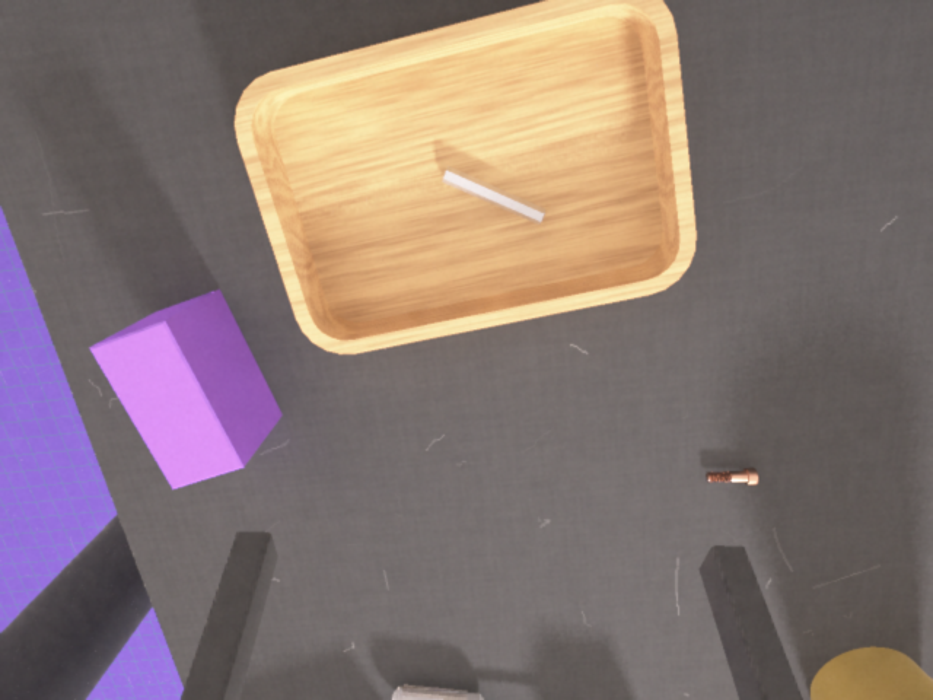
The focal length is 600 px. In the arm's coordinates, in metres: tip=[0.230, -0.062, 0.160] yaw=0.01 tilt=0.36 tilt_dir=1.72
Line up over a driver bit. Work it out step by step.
Driver bit: pixel (493, 196)
Spot straight below the gripper: (492, 334)
Offset right in the image ≈ -0.003 m
Offset up in the image ≈ 0.061 m
Image right, in the arm's axes = (cos(yaw), sin(yaw)) = (cos(0.01), sin(0.01)) = (1.000, 0.010)
Image up, in the arm's axes = (-sin(yaw), cos(yaw)) = (-0.010, 1.000)
Move = offset right × image right + offset up × image up = -0.003 × (1.000, 0.010) + 0.061 × (-0.010, 1.000) = (-0.004, 0.061) m
New position = tip + move = (0.230, -0.062) + (-0.004, 0.061) = (0.226, -0.001) m
Distance to move = √((-0.004)² + 0.061²) = 0.061 m
Lined up to begin with (within 0.02 m)? 0.061 ≥ 0.02, so no
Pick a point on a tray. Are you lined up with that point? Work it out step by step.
Tray: pixel (499, 121)
Spot straight below the gripper: (492, 334)
Offset right in the image ≈ -0.003 m
Offset up in the image ≈ 0.088 m
Image right, in the arm's axes = (cos(yaw), sin(yaw)) = (cos(0.01), sin(0.01)) = (1.000, 0.010)
Image up, in the arm's axes = (-sin(yaw), cos(yaw)) = (-0.010, 1.000)
Move = offset right × image right + offset up × image up = -0.003 × (1.000, 0.010) + 0.088 × (-0.010, 1.000) = (-0.004, 0.088) m
New position = tip + move = (0.230, -0.062) + (-0.004, 0.088) = (0.226, 0.026) m
Distance to move = √((-0.004)² + 0.088²) = 0.088 m
Lined up (within 0.02 m)? 0.088 ≥ 0.02, so no
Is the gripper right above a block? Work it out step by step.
Block: pixel (191, 388)
Spot straight below the gripper: (492, 334)
Offset right in the image ≈ -0.113 m
Offset up in the image ≈ -0.011 m
Image right, in the arm's axes = (cos(yaw), sin(yaw)) = (cos(0.01), sin(0.01)) = (1.000, 0.010)
Image up, in the arm's axes = (-sin(yaw), cos(yaw)) = (-0.010, 1.000)
Move = offset right × image right + offset up × image up = -0.113 × (1.000, 0.010) + (-0.011) × (-0.010, 1.000) = (-0.113, -0.012) m
New position = tip + move = (0.230, -0.062) + (-0.113, -0.012) = (0.117, -0.074) m
Distance to move = √((-0.113)² + (-0.012)²) = 0.114 m
Lined up (within 0.02 m)? 0.114 ≥ 0.02, so no
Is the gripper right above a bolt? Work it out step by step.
Bolt: pixel (734, 476)
Spot straight below the gripper: (492, 334)
Offset right in the image ≈ 0.114 m
Offset up in the image ≈ -0.059 m
Image right, in the arm's axes = (cos(yaw), sin(yaw)) = (cos(0.01), sin(0.01)) = (1.000, 0.010)
Image up, in the arm's axes = (-sin(yaw), cos(yaw)) = (-0.010, 1.000)
Move = offset right × image right + offset up × image up = 0.114 × (1.000, 0.010) + (-0.059) × (-0.010, 1.000) = (0.115, -0.058) m
New position = tip + move = (0.230, -0.062) + (0.115, -0.058) = (0.345, -0.120) m
Distance to move = √(0.115² + (-0.058)²) = 0.129 m
Lined up (within 0.02 m)? 0.129 ≥ 0.02, so no
